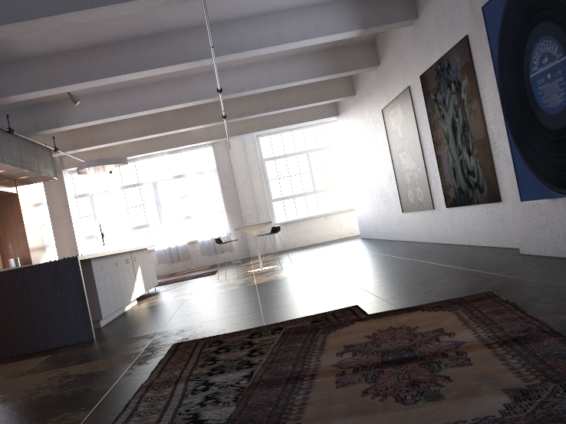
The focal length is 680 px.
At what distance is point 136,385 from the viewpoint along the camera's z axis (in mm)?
4498

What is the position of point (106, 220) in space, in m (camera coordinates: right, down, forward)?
(-5.51, 0.27, 21.18)

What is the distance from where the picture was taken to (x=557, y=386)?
2598mm

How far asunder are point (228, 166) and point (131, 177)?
3.09 meters

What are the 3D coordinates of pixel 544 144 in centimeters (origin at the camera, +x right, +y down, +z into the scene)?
(248, -64, 650)

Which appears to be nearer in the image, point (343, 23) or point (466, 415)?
point (466, 415)

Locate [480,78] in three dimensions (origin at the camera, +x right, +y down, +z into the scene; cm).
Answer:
(241, -163, 834)

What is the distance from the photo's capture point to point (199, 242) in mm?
21098

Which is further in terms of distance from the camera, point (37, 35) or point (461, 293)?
point (37, 35)

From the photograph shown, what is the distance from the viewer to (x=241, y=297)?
9091mm

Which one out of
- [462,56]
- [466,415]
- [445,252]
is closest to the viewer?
[466,415]

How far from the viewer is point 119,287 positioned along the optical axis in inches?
401

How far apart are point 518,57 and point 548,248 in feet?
6.33

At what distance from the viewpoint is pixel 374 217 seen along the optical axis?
54.8 feet

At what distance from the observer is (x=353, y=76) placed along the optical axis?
1581 centimetres

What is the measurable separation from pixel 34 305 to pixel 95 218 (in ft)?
45.6

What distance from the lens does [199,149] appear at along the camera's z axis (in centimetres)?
2142

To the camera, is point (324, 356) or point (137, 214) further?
point (137, 214)

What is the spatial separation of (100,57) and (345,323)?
6.55 m

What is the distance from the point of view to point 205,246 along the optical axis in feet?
69.4

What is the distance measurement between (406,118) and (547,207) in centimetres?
553

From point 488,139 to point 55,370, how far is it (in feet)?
18.7

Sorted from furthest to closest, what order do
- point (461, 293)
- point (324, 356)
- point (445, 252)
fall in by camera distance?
point (445, 252) → point (461, 293) → point (324, 356)
